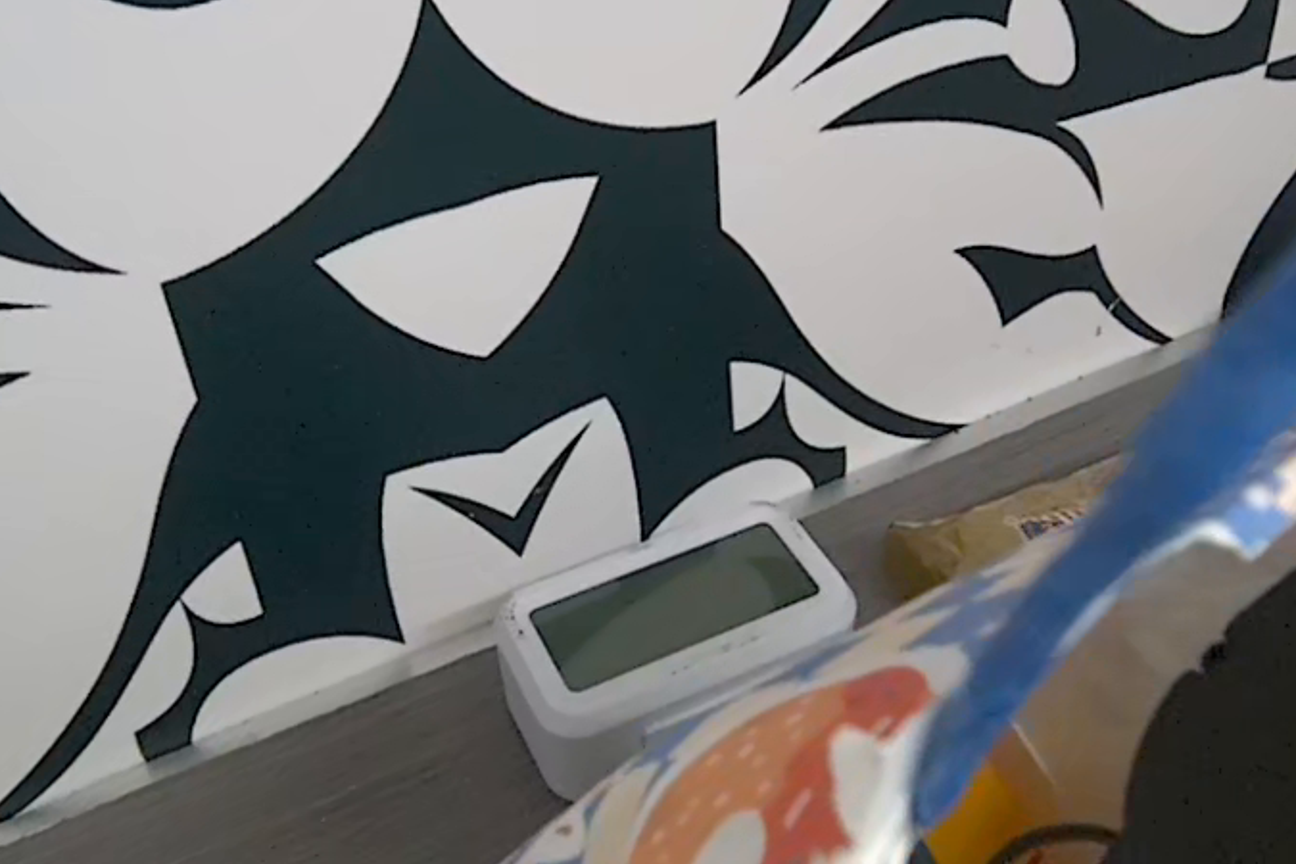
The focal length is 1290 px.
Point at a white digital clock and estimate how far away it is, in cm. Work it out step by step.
Position in the image: (680, 615)
Opposite edges: (513, 715), (806, 535)
Size in the image = sqrt((806 - 513)**2 + (715 - 535)**2) = 344 px
Actual size ~ 14.4 cm
Depth = focal length * actual size / size in the image = 1290 * 14.4 / 344 = 54.0 cm
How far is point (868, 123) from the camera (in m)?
0.594
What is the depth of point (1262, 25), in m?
0.685
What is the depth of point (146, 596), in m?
0.532
